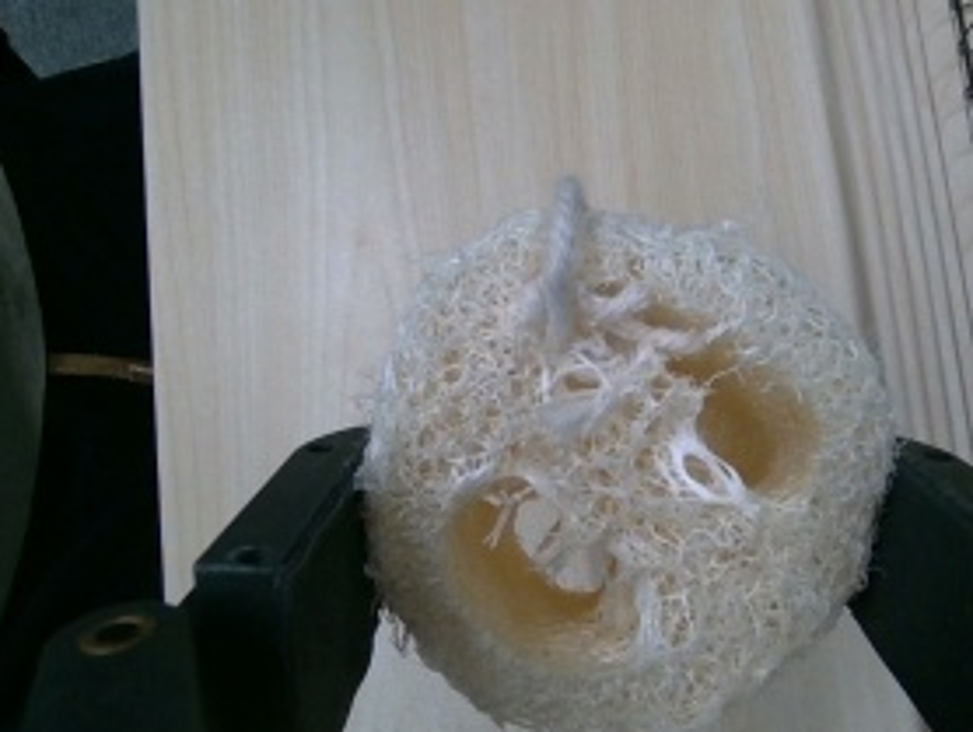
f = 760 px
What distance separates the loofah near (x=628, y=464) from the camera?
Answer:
7 cm.
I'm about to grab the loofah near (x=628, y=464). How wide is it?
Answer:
5 cm.
